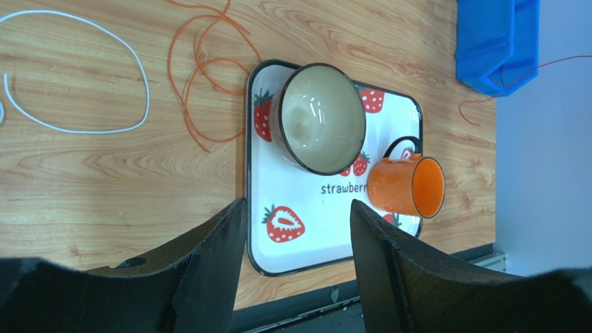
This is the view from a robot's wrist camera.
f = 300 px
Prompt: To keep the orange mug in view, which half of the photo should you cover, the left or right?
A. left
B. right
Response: A. left

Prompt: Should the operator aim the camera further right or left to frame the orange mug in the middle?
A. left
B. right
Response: B. right

